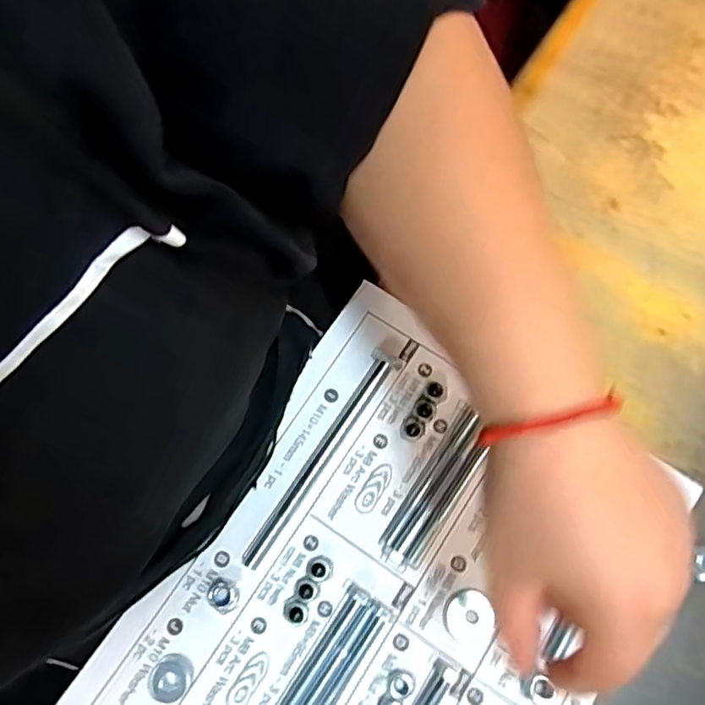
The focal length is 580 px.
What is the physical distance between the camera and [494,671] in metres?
0.322

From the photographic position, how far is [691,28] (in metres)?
0.449

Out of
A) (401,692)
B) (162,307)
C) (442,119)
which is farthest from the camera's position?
(401,692)

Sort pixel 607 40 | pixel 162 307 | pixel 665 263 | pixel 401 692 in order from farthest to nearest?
pixel 607 40 > pixel 665 263 > pixel 401 692 > pixel 162 307

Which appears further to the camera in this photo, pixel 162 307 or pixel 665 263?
pixel 665 263

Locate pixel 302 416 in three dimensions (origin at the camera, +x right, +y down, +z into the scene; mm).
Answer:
(-32, 40, 364)

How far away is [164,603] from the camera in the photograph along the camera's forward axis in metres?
0.335

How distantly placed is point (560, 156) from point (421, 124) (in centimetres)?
20.7

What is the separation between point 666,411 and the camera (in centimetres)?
36.3

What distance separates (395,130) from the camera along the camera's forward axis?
0.858ft

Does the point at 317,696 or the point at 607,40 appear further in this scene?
the point at 607,40

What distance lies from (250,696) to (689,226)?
40.8 cm

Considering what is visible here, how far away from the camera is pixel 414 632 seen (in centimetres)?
32.8

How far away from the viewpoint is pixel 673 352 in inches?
14.86

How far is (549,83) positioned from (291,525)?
37.1cm

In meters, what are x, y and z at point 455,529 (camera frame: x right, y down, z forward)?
(0.061, 0.105, 0.344)

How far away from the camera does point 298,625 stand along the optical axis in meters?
0.330

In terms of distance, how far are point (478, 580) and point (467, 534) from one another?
26mm

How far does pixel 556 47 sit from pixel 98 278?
0.421m

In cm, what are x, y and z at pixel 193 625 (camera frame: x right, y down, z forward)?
(-9.1, 15.6, 33.2)

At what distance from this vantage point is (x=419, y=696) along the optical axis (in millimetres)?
318

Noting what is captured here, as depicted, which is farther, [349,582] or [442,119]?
[349,582]

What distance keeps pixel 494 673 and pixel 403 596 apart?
0.063 meters
